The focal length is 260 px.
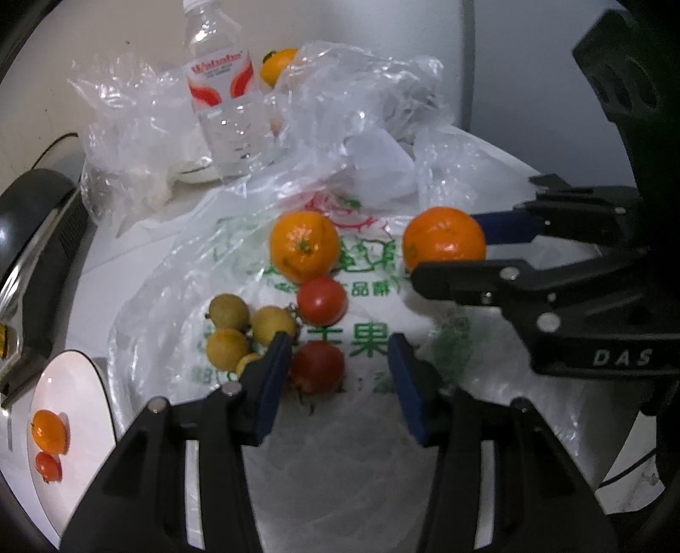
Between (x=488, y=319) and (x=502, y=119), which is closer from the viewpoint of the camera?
(x=488, y=319)

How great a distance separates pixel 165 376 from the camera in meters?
0.12

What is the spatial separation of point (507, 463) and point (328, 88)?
0.22m

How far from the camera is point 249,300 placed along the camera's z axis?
16.6 cm

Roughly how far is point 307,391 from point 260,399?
0.128ft

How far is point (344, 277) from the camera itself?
0.17 metres

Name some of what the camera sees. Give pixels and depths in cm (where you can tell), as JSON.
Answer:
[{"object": "white plate", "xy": [81, 383]}, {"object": "red tomato", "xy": [317, 366], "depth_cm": 11.3}, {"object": "small tomato", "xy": [48, 466]}]

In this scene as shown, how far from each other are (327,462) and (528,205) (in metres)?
0.17

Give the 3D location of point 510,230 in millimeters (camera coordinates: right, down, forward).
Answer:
(94, -24, 118)

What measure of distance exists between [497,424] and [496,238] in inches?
3.99

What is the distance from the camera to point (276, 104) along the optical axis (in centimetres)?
16.3

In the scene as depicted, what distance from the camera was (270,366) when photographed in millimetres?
91

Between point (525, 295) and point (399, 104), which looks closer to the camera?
point (525, 295)

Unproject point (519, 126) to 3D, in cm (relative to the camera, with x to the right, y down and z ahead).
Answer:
(35.0, -28.5, 34.7)

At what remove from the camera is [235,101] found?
0.531 ft

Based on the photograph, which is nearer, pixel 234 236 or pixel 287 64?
pixel 234 236

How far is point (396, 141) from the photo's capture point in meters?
0.17

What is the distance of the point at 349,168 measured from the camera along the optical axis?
0.15m
